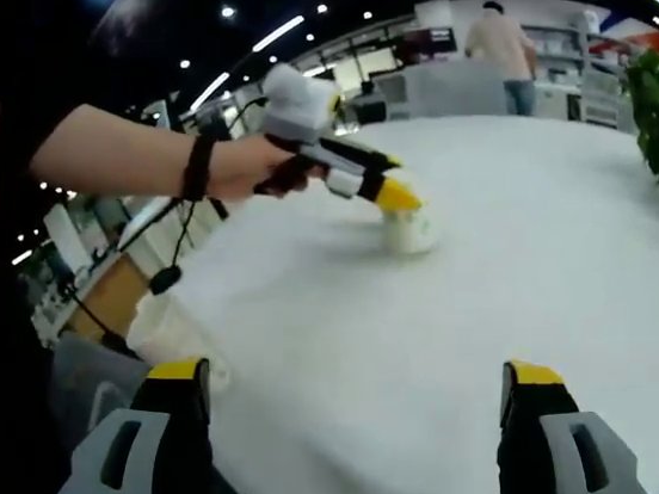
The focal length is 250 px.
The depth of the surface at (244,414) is 202 millimeters.
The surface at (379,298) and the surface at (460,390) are 134 millimeters apart.
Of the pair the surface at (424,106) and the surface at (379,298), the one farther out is the surface at (424,106).
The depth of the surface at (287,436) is 174 millimeters.
